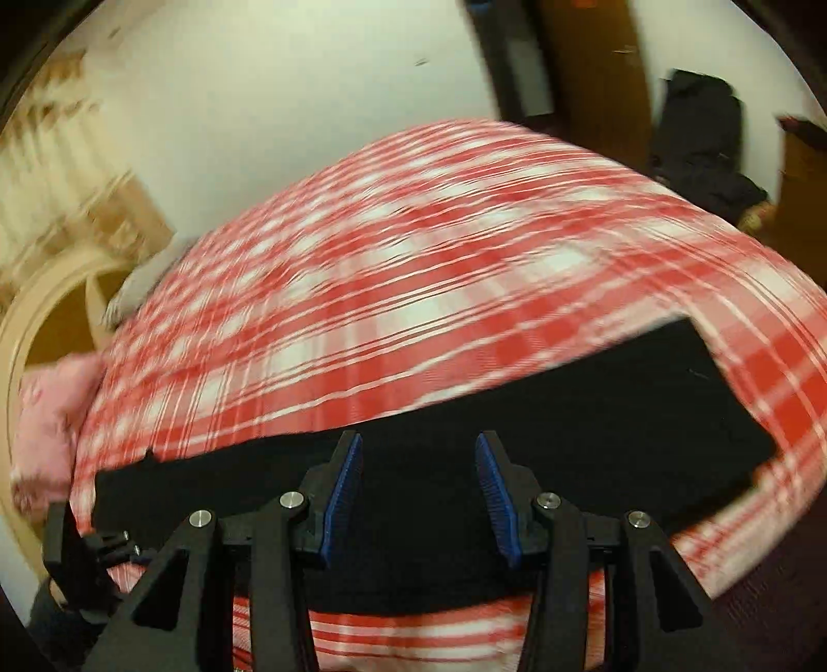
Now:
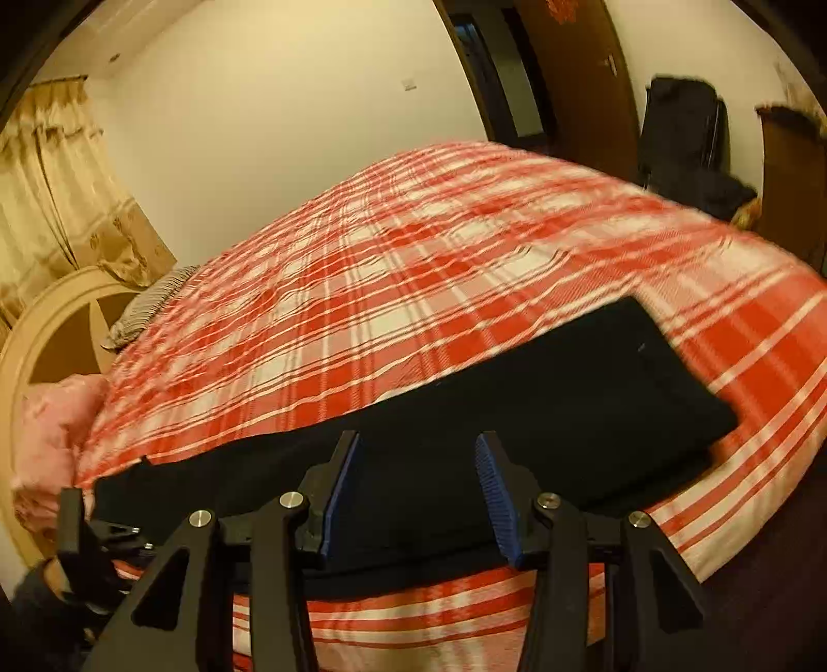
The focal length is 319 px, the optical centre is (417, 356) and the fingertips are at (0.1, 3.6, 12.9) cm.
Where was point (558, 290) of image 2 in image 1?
[602, 295]
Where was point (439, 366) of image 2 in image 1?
[484, 367]
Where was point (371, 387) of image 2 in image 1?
[407, 386]
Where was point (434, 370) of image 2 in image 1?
[479, 372]
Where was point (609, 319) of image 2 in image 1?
[678, 343]
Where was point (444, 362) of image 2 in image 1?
[490, 363]
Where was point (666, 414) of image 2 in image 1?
[716, 441]
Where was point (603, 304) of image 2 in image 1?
[657, 320]
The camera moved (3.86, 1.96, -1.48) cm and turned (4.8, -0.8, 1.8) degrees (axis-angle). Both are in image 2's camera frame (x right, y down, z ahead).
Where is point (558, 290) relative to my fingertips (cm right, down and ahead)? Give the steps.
In image 1: (602, 295)
Lens distortion: too large to triangulate
Depth by eye ≈ 24.9 cm
Right of the camera ≈ 12.1 cm
Down from the camera ≈ -5.6 cm
Offset = (right, down, depth) - fingertips = (12.1, -5.6, 24.9) - (0.1, 3.6, 12.9) = (12.0, -9.2, 12.0) cm
Between the fingers? no
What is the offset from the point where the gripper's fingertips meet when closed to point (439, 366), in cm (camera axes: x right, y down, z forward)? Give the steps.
In image 1: (484, 367)
Lens distortion: small
With the camera's turn undone = (484, 367) rotated by (-4.8, 0.8, -1.8) degrees = (490, 392)
Shift in x = 490 - 439 = 51 px
Pixels from centre = 490 - 417 = 73 px
Depth = (focal length * move right - pixels from centre * move ahead) / shift = (319 * 3.86 - 73 * (-1.48)) / 51 = (1231.34 - (-108.04)) / 51 = 1339.38 / 51 = 26.3 cm
Right of the camera = (x - centre x) * depth / focal length = (439 - 417) * 26.3 / 319 = 1.8 cm
Down from the camera = (y - centre y) * depth / focal length = (366 - 356) * 26.3 / 319 = 0.8 cm
Offset = (right, down, depth) - fingertips = (1.8, 0.8, 26.3) - (0.1, 3.6, 12.9) = (1.7, -2.8, 13.4) cm
Between the fingers? no
